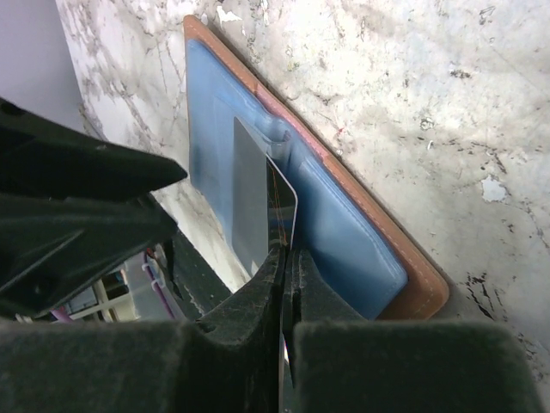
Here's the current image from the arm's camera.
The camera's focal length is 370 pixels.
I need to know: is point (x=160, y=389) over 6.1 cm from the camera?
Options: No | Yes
No
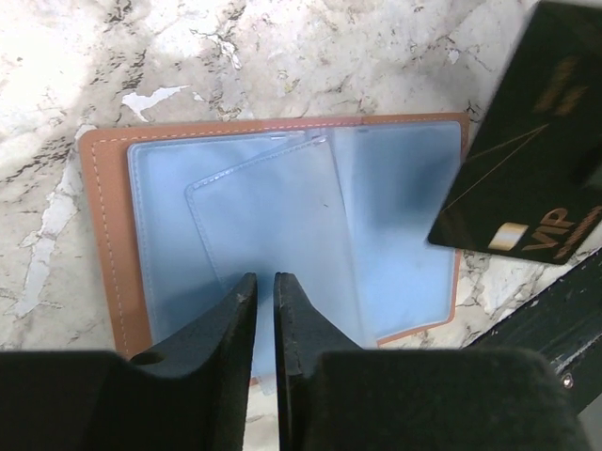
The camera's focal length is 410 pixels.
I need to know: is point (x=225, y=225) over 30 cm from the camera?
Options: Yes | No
No
